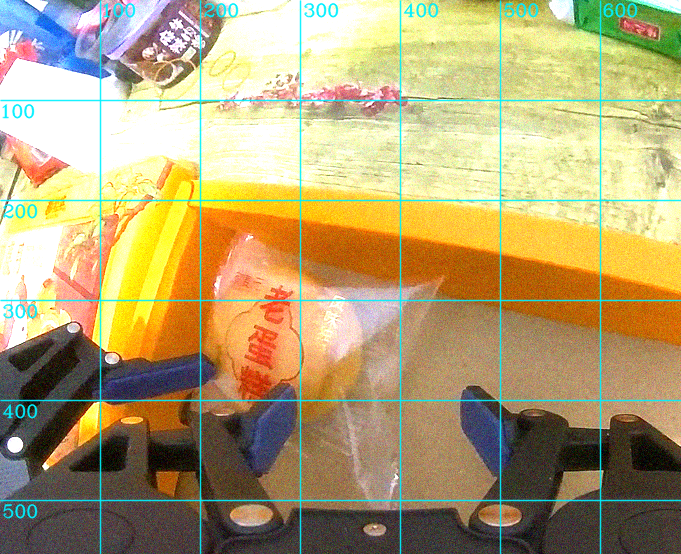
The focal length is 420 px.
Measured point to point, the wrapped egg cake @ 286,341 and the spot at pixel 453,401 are 7.4 cm apart.
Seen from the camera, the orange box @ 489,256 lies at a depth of 13.4 cm.
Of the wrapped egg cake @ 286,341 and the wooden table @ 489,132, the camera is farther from the wooden table.
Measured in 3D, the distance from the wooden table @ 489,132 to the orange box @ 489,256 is 9.7 cm.
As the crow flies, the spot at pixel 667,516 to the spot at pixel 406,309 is 12.2 cm.
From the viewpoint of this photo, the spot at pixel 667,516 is 4.3 cm away.
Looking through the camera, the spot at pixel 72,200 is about 35.0 cm away.
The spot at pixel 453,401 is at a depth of 17.0 cm.
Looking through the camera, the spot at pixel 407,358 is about 18.0 cm away.
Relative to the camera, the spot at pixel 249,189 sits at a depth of 19.3 cm.
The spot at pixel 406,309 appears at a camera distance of 15.9 cm.
